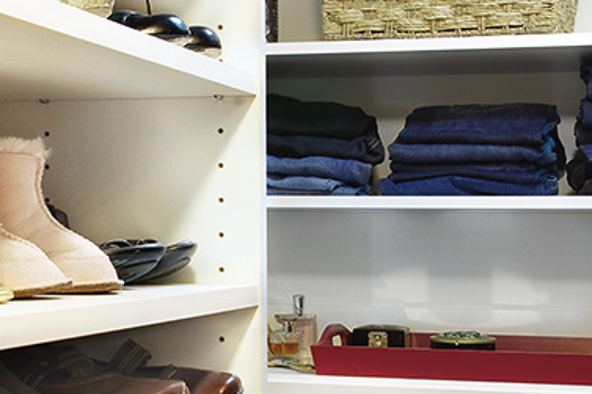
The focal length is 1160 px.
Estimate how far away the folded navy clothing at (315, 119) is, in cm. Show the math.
Endpoints: (266, 114), (376, 120)
Actual size ≈ 20.6 cm
Size in the image = √((376 − 266)² + (120 − 114)²) = 110 px
Distance = focal length × actual size / size in the image = 1160 × 20.6 / 110 = 217.2 cm
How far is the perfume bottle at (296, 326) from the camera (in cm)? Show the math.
Endpoints: (297, 294), (311, 368)
Actual size ≈ 14.2 cm
Size in the image = √((311 − 297)² + (368 − 294)²) = 75 px
Distance = focal length × actual size / size in the image = 1160 × 14.2 / 75 = 219.6 cm
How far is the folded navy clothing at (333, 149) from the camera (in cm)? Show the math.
Endpoints: (267, 150), (385, 151)
Actual size ≈ 21.8 cm
Size in the image = √((385 − 267)² + (151 − 150)²) = 118 px
Distance = focal length × actual size / size in the image = 1160 × 21.8 / 118 = 214.3 cm
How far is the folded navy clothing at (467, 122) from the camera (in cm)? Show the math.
Endpoints: (404, 125), (557, 125)
Actual size ≈ 27.5 cm
Size in the image = 557 − 404 = 153 px
Distance = focal length × actual size / size in the image = 1160 × 27.5 / 153 = 208.5 cm
